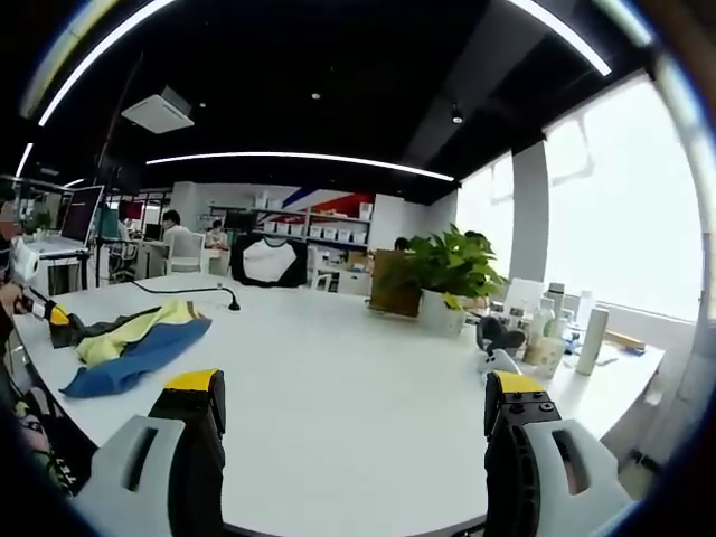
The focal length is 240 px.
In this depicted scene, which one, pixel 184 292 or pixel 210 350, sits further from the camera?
pixel 184 292

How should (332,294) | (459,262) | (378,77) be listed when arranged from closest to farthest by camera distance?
(459,262) → (332,294) → (378,77)

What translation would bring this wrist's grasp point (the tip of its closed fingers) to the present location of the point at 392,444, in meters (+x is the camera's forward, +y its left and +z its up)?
(0.089, -0.031, -0.152)

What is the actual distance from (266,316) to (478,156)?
3729 millimetres

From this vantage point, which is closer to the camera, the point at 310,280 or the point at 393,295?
the point at 393,295

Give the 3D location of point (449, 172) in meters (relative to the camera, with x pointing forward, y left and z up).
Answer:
(3.903, -1.734, 1.761)

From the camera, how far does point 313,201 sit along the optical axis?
5.361m

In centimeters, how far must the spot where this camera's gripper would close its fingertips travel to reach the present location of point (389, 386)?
28.1

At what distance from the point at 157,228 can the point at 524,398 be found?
7367mm

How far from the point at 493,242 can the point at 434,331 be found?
278.0 cm

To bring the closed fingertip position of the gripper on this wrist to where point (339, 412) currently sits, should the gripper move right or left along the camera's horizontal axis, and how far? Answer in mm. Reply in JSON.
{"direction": "left", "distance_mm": 33}

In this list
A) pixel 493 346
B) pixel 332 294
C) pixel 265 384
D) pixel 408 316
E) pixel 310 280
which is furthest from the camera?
pixel 310 280

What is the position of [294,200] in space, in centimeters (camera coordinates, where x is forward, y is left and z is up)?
(533.6, 145.3, 158.6)

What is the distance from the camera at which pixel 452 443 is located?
21.3 centimetres

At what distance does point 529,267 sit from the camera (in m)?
2.031

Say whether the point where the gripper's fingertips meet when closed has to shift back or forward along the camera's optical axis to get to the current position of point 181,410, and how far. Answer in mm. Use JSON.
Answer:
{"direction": "back", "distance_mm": 69}

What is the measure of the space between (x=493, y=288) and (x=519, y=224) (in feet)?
7.122

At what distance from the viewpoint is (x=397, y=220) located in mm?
5426

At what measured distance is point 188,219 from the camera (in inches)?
198.05

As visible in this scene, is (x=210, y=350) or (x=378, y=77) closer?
(x=210, y=350)

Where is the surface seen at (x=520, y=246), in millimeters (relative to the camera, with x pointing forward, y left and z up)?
(2219, -1886, 238)

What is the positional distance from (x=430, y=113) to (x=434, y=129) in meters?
0.363

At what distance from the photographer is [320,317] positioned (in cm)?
75.1

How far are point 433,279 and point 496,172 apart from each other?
3136mm

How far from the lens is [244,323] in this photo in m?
0.552

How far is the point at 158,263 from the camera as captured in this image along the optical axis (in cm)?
308.4

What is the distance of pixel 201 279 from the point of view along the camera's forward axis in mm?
1017
